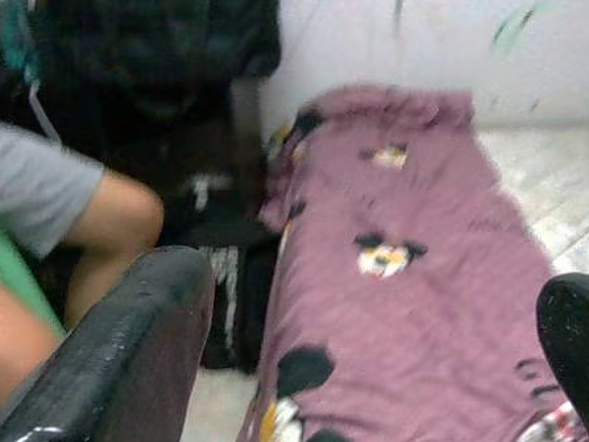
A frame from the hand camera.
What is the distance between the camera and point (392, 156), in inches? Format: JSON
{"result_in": 50.0}
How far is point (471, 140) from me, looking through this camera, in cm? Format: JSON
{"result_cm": 132.7}
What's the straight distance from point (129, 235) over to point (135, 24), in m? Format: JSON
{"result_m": 0.402}
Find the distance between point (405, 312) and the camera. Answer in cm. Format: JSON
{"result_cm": 72.8}
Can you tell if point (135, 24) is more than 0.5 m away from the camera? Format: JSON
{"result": true}
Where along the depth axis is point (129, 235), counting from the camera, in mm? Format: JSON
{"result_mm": 992}
